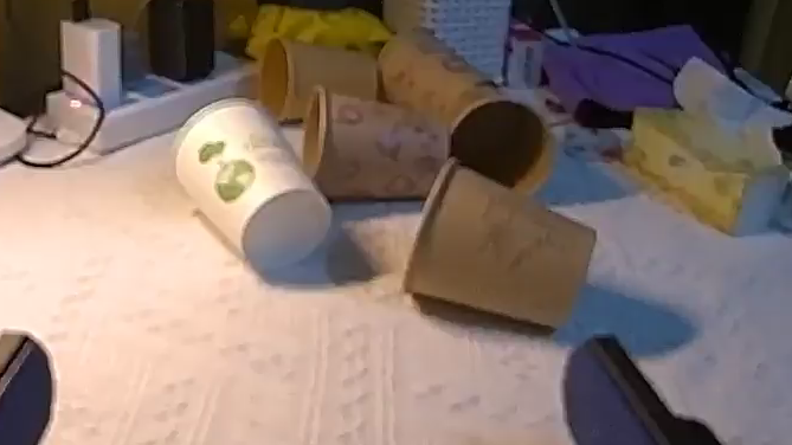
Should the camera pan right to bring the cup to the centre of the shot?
no

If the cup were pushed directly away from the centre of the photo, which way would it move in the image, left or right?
left

